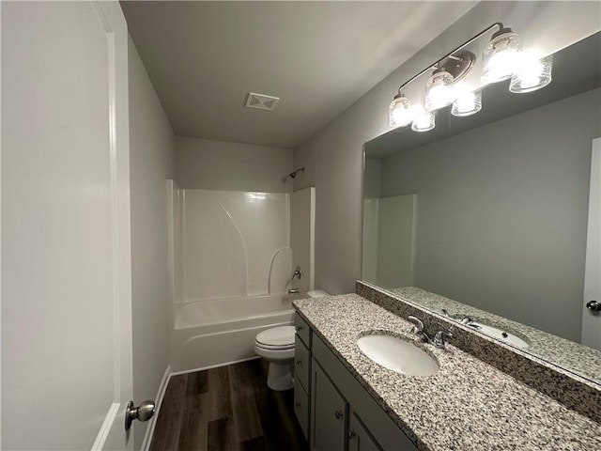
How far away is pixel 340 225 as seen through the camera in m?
2.12

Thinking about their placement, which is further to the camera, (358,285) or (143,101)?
(358,285)

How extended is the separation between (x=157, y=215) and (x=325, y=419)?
71.3 inches

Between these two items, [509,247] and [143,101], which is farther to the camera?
[143,101]

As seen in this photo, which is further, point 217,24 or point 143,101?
point 143,101

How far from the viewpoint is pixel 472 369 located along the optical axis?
37.2 inches

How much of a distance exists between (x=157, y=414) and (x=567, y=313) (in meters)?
2.50

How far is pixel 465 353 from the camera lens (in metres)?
1.06

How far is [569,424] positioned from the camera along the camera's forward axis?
688 millimetres

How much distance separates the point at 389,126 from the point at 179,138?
238cm

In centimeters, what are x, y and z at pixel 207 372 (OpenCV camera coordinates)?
(-92, 145, 233)

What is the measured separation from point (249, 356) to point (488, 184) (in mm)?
2562

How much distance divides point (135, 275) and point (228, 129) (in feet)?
5.93

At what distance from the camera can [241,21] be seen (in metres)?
1.17

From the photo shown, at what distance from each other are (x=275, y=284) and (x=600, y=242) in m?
2.96

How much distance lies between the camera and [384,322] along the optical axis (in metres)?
1.37

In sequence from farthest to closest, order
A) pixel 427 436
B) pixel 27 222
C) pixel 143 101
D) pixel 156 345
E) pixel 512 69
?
pixel 156 345, pixel 143 101, pixel 512 69, pixel 427 436, pixel 27 222

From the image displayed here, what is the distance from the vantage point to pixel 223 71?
156cm

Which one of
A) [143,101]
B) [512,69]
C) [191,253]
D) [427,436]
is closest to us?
[427,436]

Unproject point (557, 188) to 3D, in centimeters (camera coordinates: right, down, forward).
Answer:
(95, -14, 88)

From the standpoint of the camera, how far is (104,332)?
568mm

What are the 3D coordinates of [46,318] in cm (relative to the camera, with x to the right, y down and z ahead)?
(-39, 14, 37)

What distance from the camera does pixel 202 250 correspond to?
2.98 m
